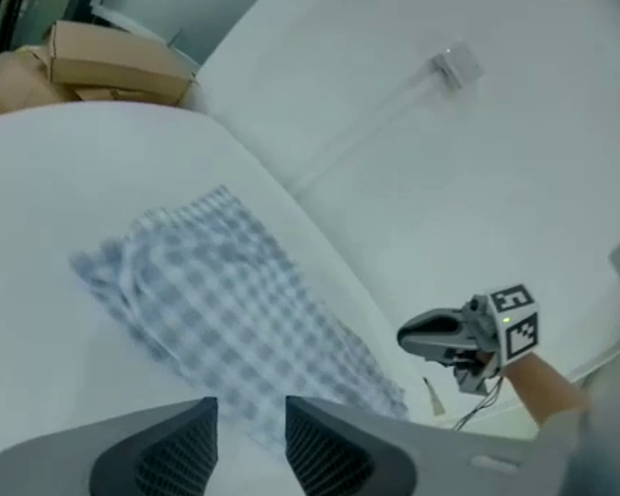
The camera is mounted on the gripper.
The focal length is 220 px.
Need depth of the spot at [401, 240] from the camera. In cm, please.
60.6
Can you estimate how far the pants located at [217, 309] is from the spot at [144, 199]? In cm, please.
13.4
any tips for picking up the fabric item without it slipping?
pinch a fold firmly and lift slowly
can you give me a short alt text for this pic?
checkered garment on a white table, grippers nearby
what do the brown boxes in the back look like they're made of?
cardboard
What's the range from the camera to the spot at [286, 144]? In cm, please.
52.2
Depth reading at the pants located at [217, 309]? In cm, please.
17.5
